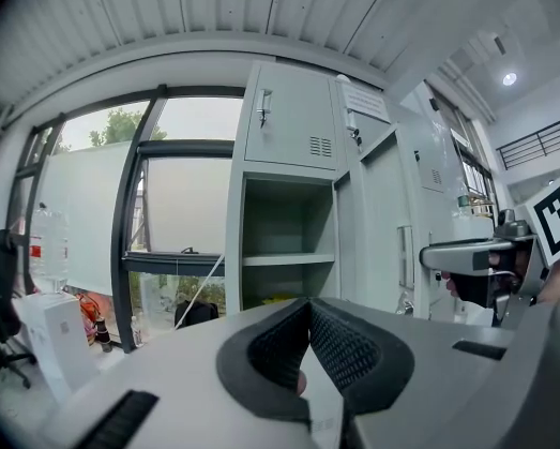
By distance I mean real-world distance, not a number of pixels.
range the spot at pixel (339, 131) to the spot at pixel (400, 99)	166 cm.
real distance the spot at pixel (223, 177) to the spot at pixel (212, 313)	93 cm.
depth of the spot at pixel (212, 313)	85 cm.
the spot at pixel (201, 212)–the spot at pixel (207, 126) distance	73 cm.
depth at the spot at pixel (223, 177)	120 cm.
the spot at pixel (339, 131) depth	44 cm.
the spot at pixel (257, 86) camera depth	42 cm.
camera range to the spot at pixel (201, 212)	117 cm.
